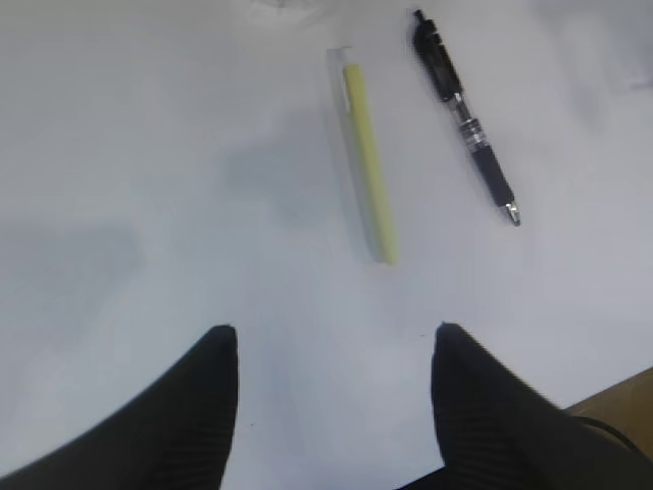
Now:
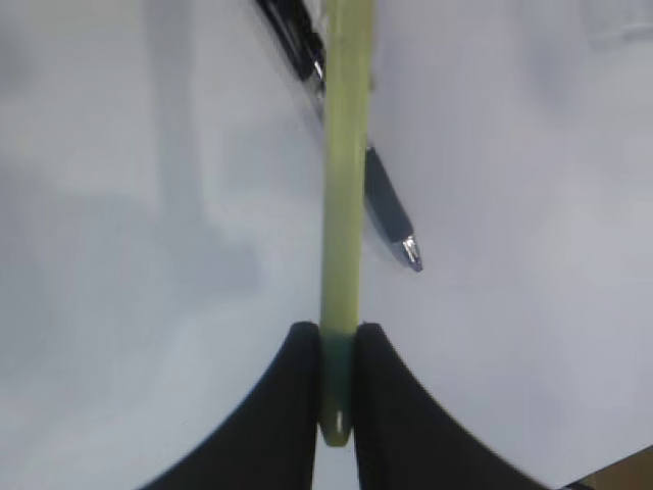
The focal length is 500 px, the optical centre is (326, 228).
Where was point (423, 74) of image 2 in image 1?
[515, 102]
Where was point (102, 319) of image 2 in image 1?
[322, 250]
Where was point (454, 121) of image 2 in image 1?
[534, 133]
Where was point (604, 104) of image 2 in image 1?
[623, 127]
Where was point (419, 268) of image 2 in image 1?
[518, 224]
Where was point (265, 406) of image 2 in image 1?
on the gripper
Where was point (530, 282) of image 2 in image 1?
[584, 239]
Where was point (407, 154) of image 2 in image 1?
[507, 152]
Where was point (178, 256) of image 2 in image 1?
[368, 211]
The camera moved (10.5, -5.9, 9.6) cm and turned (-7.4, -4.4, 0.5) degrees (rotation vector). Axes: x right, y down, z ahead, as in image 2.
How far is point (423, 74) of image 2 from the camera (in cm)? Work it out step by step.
Same point in image 1: (515, 102)
Lens distortion: small
With the camera's turn undone = (515, 102) rotated by (7.4, 4.4, -0.5) degrees = (568, 23)
Shift in x = 568 − 423 = 145 px
Pixels from centre = 568 − 326 = 242 px
Depth = (focal length × move right − pixels from centre × move ahead) / shift = (500 × 10.5 − 242 × 9.6) / 145 = (5250 − 2323.2) / 145 = 2926.8 / 145 = 20.2 cm
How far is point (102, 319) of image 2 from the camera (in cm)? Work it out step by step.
Same point in image 1: (322, 250)
Lens distortion: small
With the camera's turn undone = (322, 250) rotated by (7.4, 4.4, -0.5) degrees = (360, 185)
Shift in x = 360 − 102 = 258 px
Pixels from centre = 360 − 326 = 34 px
Depth = (focal length × move right − pixels from centre × move ahead) / shift = (500 × 10.5 − 34 × 9.6) / 258 = (5250 − 326.4) / 258 = 4923.6 / 258 = 19.1 cm
